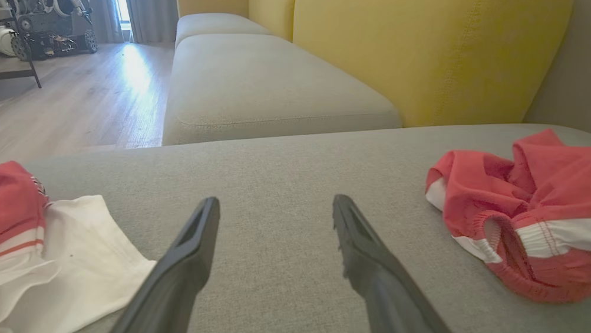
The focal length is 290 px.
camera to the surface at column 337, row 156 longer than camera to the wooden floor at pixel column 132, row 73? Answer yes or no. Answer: no
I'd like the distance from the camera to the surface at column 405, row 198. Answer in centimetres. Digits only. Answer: 31.7
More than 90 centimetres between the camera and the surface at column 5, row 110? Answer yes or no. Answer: yes
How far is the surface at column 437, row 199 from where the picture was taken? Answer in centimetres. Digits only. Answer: 29.2
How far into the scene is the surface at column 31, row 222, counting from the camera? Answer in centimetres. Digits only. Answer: 20.4
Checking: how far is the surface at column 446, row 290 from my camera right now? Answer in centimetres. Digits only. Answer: 22.4
